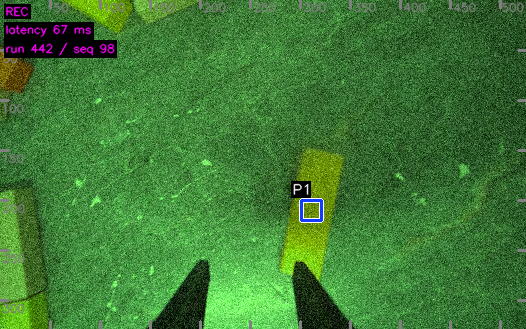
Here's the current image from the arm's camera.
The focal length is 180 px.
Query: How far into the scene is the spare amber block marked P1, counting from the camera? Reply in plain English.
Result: It's 141 mm away.
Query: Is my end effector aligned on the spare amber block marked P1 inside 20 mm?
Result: no
